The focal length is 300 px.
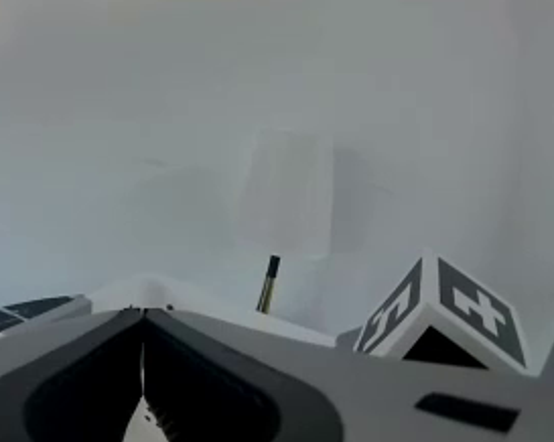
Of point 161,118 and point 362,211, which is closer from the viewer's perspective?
point 161,118

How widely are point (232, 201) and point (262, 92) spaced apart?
0.220m

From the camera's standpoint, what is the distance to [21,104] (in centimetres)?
49.8

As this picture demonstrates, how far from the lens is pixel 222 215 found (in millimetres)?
617

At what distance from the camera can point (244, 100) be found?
1.846 ft

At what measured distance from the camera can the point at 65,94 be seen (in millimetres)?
510

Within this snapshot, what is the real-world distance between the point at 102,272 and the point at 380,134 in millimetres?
657

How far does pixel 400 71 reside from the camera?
23.01 inches

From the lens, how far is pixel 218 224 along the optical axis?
622 mm

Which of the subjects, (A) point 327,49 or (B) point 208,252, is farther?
(B) point 208,252

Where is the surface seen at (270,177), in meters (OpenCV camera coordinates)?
(-0.008, -0.069, 0.507)

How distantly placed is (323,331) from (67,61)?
2.703 feet

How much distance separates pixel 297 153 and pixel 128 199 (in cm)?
35.6

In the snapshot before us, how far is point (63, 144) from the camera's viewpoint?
0.541 metres

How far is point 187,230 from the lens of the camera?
620 millimetres

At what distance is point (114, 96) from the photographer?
0.526 meters

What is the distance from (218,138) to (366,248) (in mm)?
370

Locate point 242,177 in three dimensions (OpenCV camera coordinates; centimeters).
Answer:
(-6.4, -8.3, 60.0)

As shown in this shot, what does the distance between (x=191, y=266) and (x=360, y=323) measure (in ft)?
1.268

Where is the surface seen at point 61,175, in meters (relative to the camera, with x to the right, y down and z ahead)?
(-0.467, -0.089, 0.559)
